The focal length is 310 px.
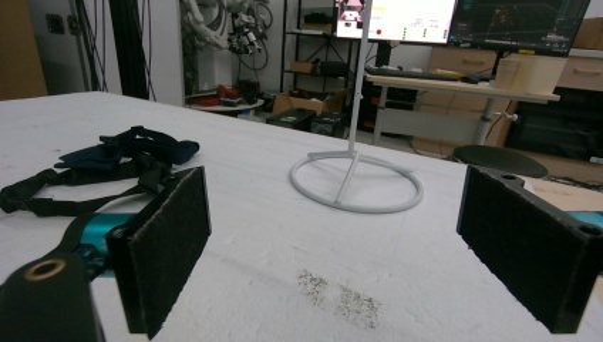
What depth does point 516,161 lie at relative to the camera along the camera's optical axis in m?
1.111

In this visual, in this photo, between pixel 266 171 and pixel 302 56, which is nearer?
pixel 266 171

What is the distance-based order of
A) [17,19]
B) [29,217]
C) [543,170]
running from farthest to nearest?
1. [17,19]
2. [543,170]
3. [29,217]

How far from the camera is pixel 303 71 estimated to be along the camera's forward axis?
3120mm

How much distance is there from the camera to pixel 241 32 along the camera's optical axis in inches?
115.71

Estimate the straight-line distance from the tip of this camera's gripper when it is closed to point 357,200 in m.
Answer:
0.183

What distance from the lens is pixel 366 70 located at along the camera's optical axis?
1535 millimetres

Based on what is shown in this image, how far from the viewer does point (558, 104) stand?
2.033 meters

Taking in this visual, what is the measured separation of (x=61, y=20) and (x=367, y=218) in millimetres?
2378

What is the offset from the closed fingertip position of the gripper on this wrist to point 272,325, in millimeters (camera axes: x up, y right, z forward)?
(-70, -24, 44)

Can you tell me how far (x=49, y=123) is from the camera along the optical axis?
430 millimetres

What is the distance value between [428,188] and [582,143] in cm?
245.7

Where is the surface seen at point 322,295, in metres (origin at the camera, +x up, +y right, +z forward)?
(-0.072, 0.012, 0.178)

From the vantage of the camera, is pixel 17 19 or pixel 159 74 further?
pixel 159 74

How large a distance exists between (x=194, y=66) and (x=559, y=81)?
2.905 meters

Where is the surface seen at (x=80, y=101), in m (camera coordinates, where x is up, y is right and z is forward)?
(0.127, -0.404, 0.561)

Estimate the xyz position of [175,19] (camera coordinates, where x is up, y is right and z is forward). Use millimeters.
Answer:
(1174, -970, 2372)

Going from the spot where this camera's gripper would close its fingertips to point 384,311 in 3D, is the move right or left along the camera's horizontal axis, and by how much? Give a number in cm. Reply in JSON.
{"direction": "right", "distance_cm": 3.7}

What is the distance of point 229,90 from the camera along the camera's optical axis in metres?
2.997

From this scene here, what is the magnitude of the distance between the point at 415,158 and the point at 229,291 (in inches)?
12.07

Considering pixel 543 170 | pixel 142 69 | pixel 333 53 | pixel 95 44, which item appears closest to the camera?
pixel 543 170

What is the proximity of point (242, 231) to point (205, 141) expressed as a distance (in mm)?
214

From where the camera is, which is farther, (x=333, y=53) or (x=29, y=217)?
(x=333, y=53)

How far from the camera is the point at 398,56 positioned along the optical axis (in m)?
2.751

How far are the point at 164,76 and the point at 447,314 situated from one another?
2655 mm

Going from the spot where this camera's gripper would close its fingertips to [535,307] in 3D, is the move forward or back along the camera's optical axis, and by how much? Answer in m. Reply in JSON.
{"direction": "back", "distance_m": 0.042}

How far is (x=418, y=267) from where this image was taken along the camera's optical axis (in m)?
0.207
